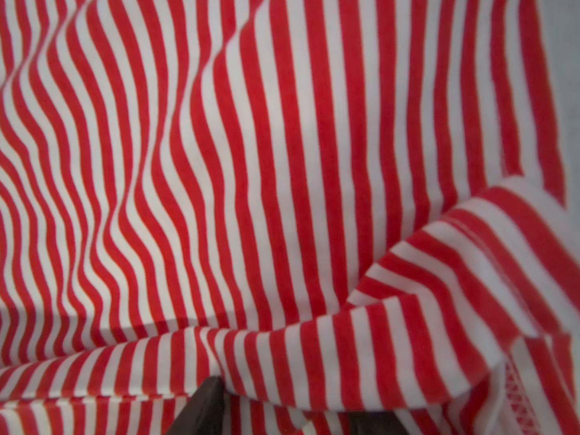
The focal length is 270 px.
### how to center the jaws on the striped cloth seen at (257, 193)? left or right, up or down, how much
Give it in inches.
Move the gripper 0.3 inches to the left and 2.2 inches up.

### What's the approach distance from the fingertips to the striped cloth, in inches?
About 1.2 inches along the axis.

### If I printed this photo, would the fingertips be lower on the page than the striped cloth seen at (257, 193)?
Yes.

